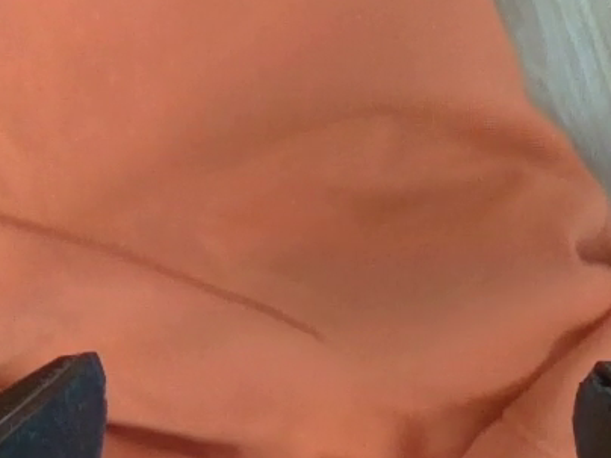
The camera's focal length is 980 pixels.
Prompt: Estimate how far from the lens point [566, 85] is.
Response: approx. 8.6 inches

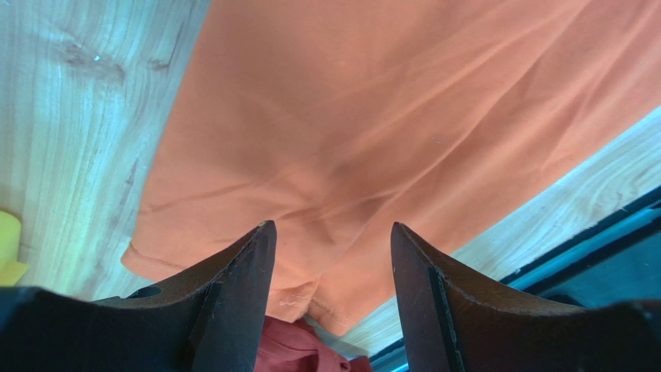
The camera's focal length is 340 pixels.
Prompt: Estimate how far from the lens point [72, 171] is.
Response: approx. 7.3 inches

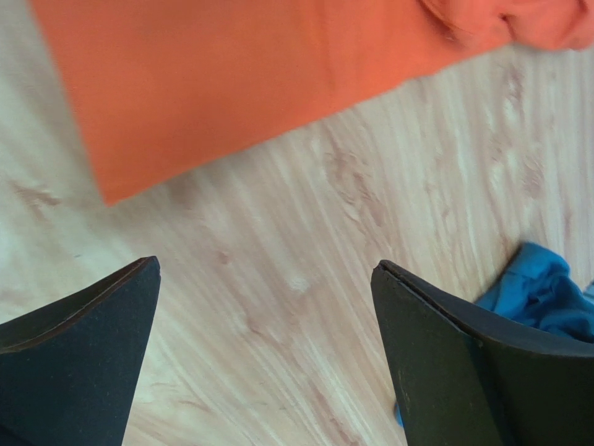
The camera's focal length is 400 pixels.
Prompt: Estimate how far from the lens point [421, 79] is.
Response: approx. 11.9 inches

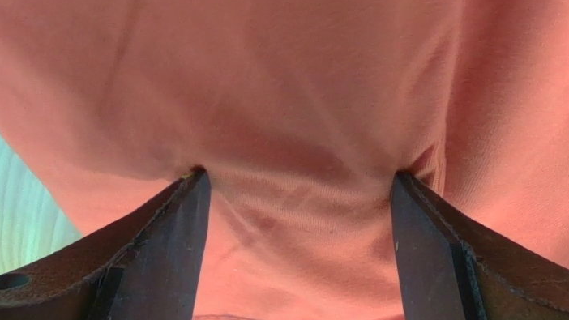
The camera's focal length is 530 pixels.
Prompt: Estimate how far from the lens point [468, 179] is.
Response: approx. 5.6 inches

